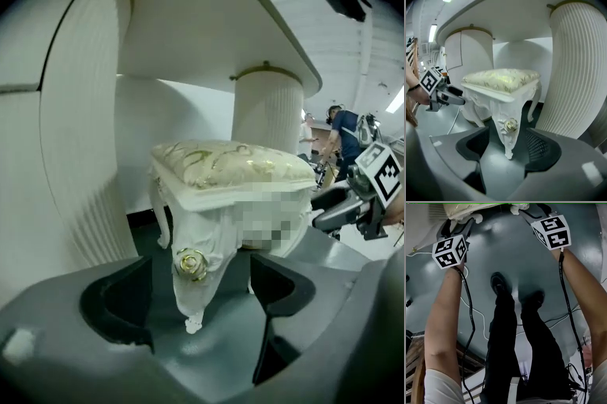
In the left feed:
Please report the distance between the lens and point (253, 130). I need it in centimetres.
35.3 centimetres
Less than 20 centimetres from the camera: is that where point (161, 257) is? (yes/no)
no
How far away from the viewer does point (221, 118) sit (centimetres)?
66.4 centimetres
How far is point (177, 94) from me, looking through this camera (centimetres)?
46.7 centimetres
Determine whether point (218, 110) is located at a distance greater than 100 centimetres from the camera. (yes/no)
no
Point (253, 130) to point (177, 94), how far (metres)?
0.436 metres
